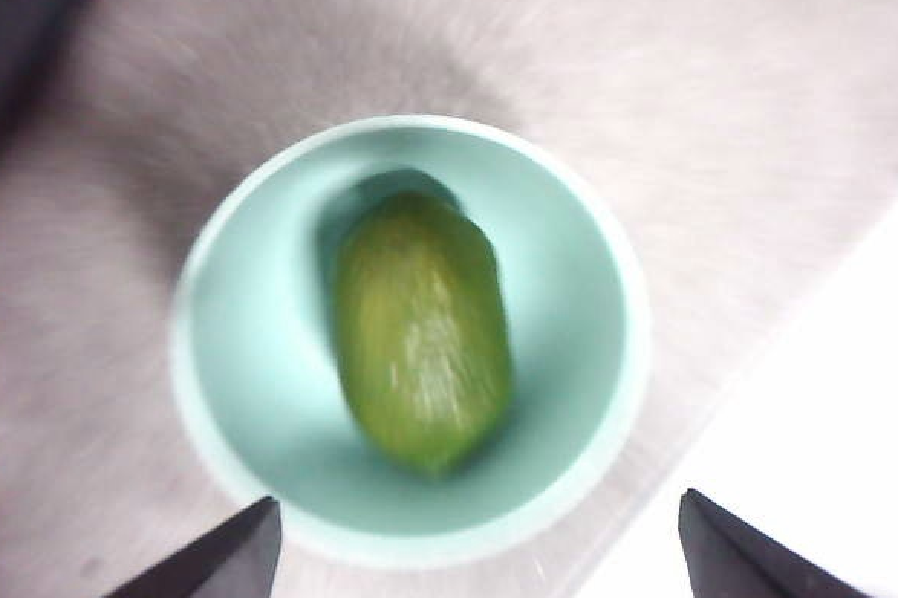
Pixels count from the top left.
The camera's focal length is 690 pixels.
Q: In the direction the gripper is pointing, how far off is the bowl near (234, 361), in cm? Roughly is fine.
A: 8 centimeters
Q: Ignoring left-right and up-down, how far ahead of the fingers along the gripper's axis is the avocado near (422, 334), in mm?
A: 68 millimeters
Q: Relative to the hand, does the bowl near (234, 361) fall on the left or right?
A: left
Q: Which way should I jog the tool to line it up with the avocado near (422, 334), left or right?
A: left
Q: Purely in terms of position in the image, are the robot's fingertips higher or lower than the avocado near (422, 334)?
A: lower
